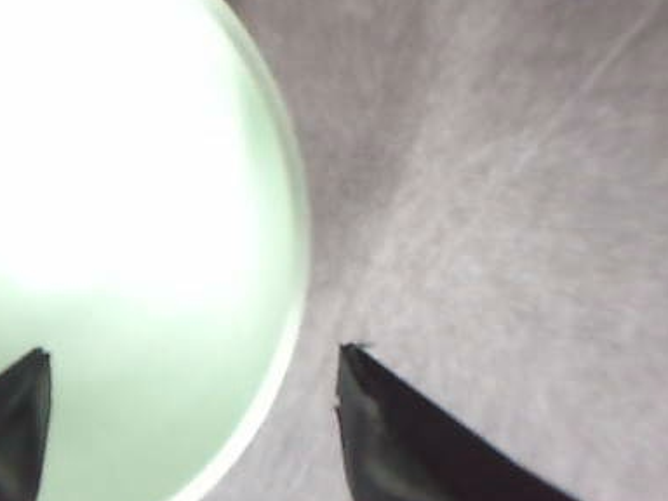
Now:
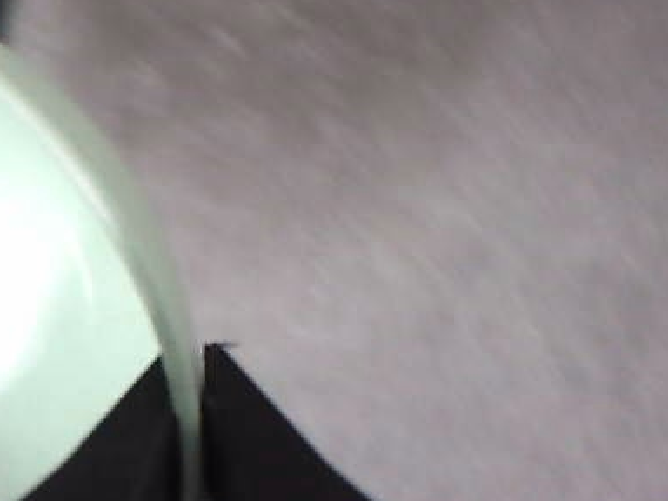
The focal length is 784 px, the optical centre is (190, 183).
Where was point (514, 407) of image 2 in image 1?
[463, 369]
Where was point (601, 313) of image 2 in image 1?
[559, 236]
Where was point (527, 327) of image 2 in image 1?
[469, 263]
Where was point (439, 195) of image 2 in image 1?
[339, 105]
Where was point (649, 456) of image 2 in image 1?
[644, 417]
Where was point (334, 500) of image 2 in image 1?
on the gripper
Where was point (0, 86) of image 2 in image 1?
moved
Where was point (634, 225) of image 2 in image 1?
[588, 116]
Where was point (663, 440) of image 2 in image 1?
[660, 395]
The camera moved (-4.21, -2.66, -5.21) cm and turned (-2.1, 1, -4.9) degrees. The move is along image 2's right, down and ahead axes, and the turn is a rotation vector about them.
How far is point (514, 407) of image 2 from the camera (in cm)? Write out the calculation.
Match in image 1: (463, 369)
Lens distortion: small
With the camera's turn undone = (463, 369) rotated by (2.1, -1, 4.9) degrees = (430, 360)
Parallax in x = 430 − 514 = -84 px
Pixels from centre = 430 − 190 = 240 px
Depth = (focal length × move right − pixels from centre × move ahead) / parallax = (784 × (-4.21) − 240 × (-5.21)) / (-84) = (-3300.64 − (-1250.4)) / (-84) = -2050.24 / (-84) = 24.4 cm
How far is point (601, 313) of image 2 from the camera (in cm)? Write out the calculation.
Match in image 1: (559, 236)
Lens distortion: small
With the camera's turn undone = (559, 236) rotated by (2.1, -1, 4.9) degrees = (537, 237)
Parallax in y = 237 − 313 = -76 px
Pixels from centre = 237 − 183 = 54 px
Depth = (focal length × move down − pixels from centre × move ahead) / parallax = (784 × (-2.66) − 54 × (-5.21)) / (-76) = (-2085.44 − (-281.34)) / (-76) = -1804.1 / (-76) = 23.7 cm
